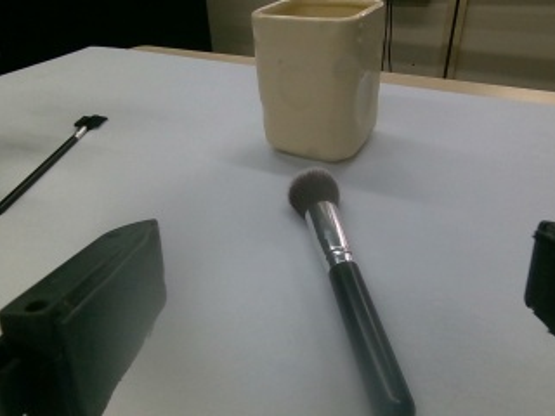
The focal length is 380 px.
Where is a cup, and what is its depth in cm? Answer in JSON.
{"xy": [319, 37], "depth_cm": 24.3}
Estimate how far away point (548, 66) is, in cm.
127.2
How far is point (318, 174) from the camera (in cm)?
24.6
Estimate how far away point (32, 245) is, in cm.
24.1
